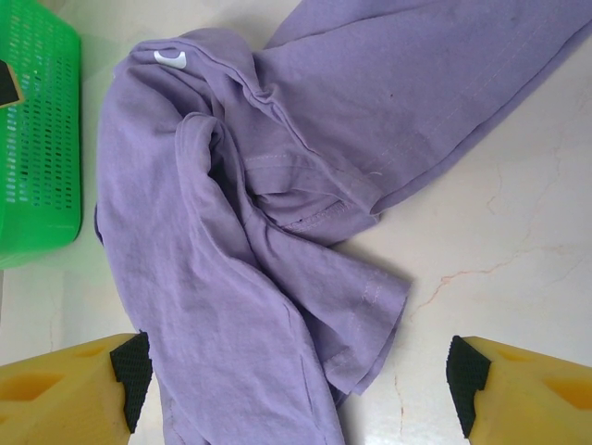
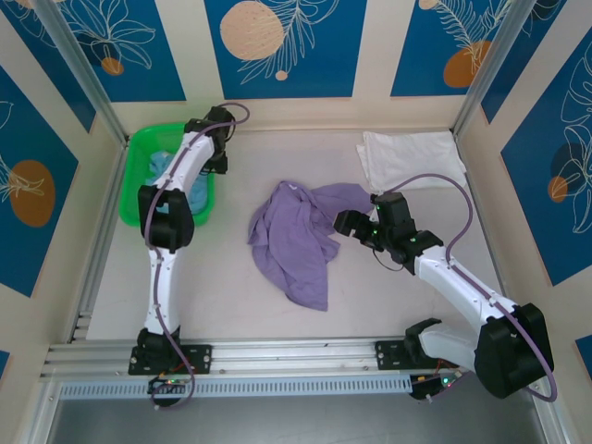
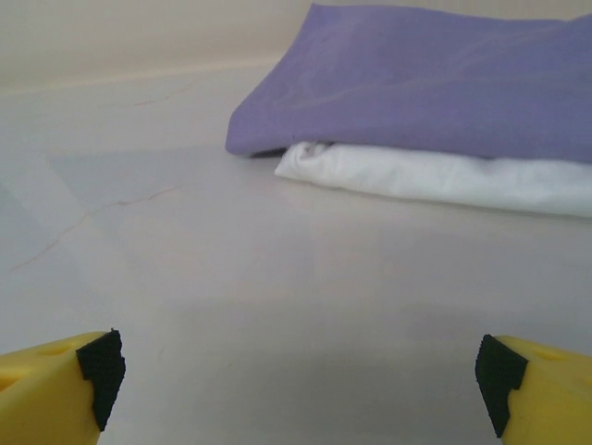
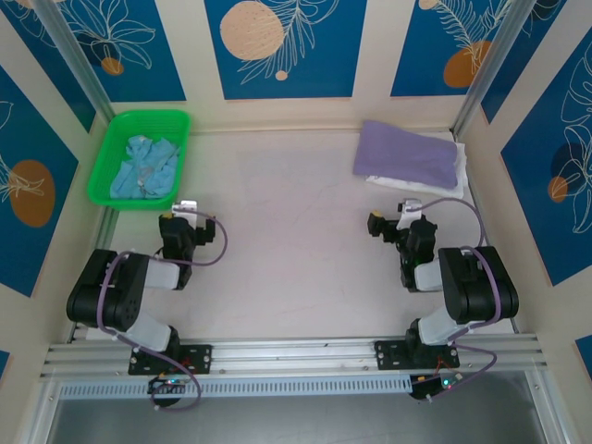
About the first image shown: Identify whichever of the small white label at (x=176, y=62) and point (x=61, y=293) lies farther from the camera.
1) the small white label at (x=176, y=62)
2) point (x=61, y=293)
2)
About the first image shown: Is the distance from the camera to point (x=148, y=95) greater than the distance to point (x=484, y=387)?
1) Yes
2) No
1)
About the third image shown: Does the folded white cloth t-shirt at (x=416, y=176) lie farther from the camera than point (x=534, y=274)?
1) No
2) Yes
2)
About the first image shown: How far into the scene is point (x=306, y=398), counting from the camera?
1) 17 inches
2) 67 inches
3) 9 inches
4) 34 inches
3)
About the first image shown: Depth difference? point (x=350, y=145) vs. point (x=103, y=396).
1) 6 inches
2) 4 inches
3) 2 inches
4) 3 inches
1)
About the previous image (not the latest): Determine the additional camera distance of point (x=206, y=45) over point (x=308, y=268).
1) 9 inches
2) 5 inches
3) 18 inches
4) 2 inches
1)
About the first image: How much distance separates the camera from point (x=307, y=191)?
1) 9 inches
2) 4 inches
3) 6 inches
1)
